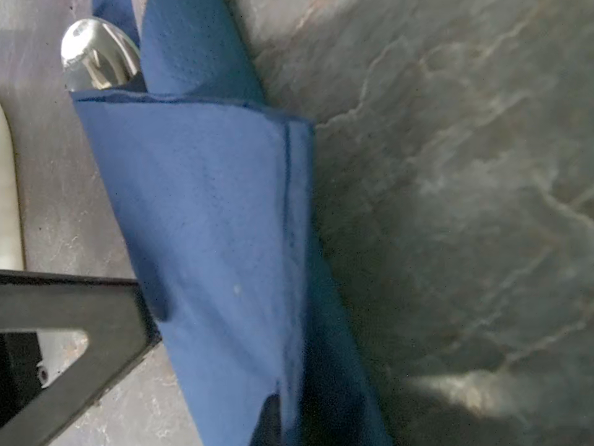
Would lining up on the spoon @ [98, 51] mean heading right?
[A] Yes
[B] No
B
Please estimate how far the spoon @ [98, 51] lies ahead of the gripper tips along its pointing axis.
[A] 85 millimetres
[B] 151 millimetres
A
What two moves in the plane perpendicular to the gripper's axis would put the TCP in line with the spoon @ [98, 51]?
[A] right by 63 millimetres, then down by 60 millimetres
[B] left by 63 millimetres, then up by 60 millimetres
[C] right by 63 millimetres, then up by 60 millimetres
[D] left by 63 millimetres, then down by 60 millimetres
B
